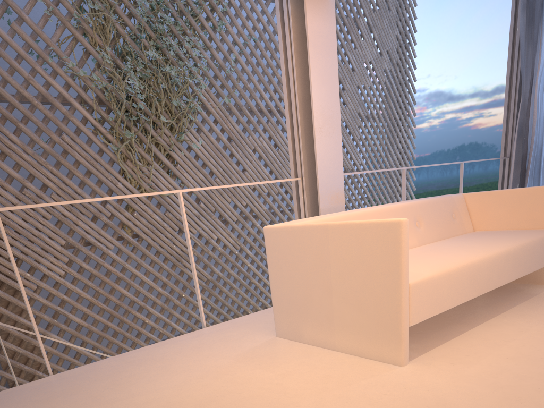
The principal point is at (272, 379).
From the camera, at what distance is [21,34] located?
2.24m

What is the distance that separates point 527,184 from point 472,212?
1473mm

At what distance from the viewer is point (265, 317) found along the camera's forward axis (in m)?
1.69

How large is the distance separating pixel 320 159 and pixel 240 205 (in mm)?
1846

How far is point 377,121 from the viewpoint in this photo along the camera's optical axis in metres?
4.50

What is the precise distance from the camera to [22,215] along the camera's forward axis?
2.39 metres

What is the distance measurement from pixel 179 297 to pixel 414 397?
104 inches

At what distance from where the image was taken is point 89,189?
12.9 feet

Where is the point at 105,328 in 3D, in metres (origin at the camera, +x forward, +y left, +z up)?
(2.91, 1.11, 0.34)

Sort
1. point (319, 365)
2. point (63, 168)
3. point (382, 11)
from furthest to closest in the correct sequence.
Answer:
point (382, 11)
point (63, 168)
point (319, 365)

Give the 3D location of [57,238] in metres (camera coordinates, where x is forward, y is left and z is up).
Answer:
(2.54, 1.24, 0.82)

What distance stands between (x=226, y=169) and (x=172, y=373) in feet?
8.43

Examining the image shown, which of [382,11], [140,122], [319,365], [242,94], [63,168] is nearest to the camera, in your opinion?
[319,365]

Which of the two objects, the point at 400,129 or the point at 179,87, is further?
the point at 400,129

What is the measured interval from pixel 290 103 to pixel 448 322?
3.60 feet

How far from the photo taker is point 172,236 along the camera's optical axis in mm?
3076

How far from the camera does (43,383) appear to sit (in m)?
1.29

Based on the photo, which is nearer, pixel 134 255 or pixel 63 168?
pixel 134 255

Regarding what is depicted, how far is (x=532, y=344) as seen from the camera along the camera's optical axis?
1.12 m

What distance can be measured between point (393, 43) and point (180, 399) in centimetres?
508

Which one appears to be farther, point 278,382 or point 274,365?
point 274,365

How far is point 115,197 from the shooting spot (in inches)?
53.7

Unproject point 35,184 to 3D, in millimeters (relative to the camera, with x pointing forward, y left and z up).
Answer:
(3669, 1987, 1643)
